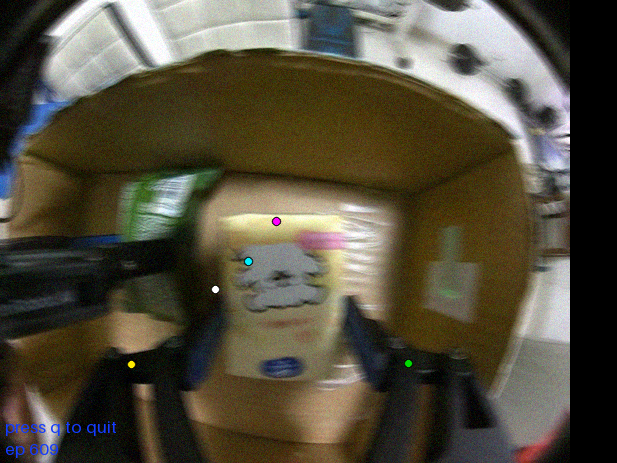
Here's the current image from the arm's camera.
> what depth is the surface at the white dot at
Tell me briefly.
16.2 cm, roughly.
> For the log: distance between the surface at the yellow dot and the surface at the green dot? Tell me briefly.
It's about 10.4 cm.
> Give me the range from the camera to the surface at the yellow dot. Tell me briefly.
6.0 cm or so.
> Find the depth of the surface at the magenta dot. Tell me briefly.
Roughly 11.2 cm.
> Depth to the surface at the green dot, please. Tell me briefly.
Looks like 6.1 cm.
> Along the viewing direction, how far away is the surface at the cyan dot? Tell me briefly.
Depth: 11.3 cm.
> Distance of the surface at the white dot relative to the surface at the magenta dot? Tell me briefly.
The distance is about 8.4 cm.
